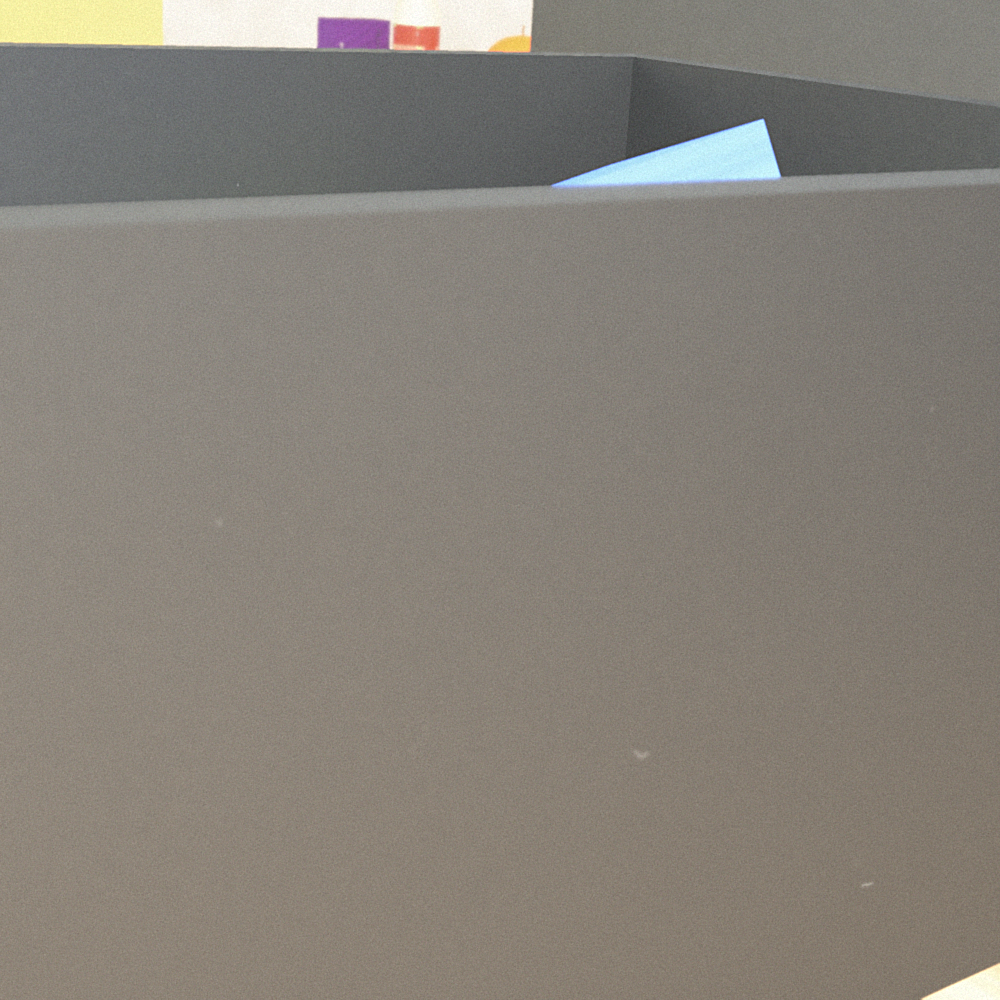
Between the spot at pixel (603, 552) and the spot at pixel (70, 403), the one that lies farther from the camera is the spot at pixel (603, 552).
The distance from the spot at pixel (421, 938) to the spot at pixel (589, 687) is 3 centimeters.
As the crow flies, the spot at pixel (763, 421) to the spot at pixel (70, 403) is 8 centimeters.
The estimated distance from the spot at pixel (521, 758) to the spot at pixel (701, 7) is 53 centimeters.
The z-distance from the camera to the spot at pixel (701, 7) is 66 centimeters.
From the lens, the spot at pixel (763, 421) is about 19 centimeters away.
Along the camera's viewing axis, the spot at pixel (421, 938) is 18 centimeters out.
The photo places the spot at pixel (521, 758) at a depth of 18 centimeters.
